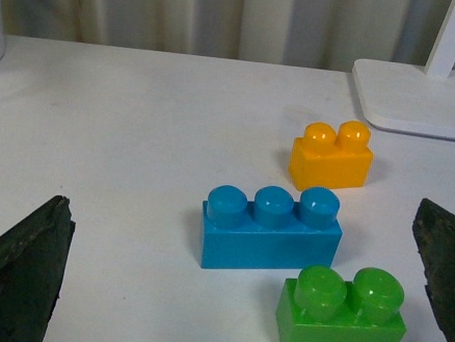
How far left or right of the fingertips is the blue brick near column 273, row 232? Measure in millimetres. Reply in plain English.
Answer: The off-center distance of the blue brick near column 273, row 232 from the gripper centerline is 39 millimetres right.
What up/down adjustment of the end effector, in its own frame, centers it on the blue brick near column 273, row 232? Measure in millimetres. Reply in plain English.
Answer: For the arm to point straight at the blue brick near column 273, row 232, its up/down shift in the tool frame is 130 millimetres down.
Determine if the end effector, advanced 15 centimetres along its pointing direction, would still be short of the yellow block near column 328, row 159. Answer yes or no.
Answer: Yes.
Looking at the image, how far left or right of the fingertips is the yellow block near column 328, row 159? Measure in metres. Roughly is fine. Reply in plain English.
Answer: To line the gripper up with the yellow block near column 328, row 159, it needs to move 0.10 metres right.
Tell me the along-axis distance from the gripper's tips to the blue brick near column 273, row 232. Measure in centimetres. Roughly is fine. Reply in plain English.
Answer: Ignoring sideways offset, the blue brick near column 273, row 232 is ahead of the fingertips along the gripper's axis by 13 centimetres.
